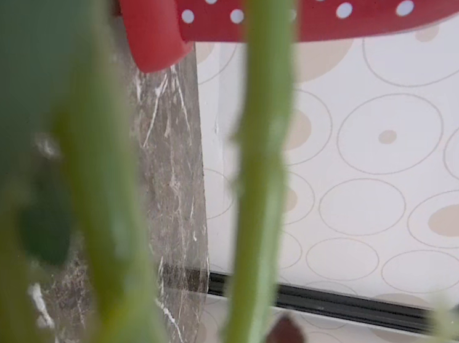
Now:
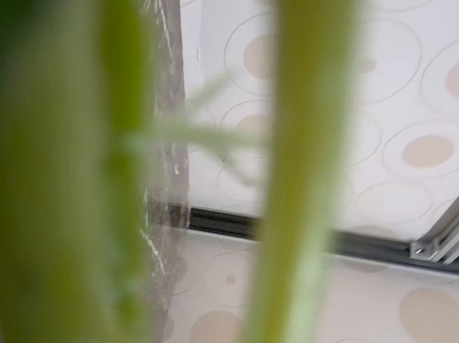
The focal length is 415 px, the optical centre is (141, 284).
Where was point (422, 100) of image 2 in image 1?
[447, 170]
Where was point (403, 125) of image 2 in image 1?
[428, 193]
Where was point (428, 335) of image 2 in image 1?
out of view
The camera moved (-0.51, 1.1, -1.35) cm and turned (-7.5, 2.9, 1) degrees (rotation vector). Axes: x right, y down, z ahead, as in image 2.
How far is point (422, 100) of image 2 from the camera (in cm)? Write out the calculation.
In image 1: (447, 170)
Lens distortion: small, but non-square pixels can throw off triangulation
Depth ≈ 49.1 cm
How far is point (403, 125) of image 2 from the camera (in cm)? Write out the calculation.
In image 1: (428, 193)
Lens distortion: small, but non-square pixels can throw off triangulation
Depth ≈ 52.5 cm
